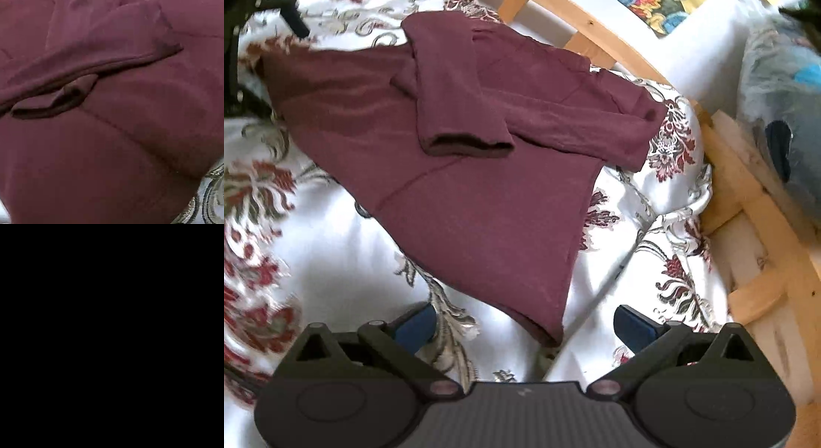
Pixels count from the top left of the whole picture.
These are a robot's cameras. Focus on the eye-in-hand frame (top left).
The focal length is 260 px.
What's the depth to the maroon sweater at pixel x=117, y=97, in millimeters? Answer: 213
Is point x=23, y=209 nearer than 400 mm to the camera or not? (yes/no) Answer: Yes.
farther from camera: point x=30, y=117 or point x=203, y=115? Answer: point x=30, y=117
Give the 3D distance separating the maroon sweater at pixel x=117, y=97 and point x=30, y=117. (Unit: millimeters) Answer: 85
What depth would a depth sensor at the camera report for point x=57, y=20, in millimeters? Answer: 346
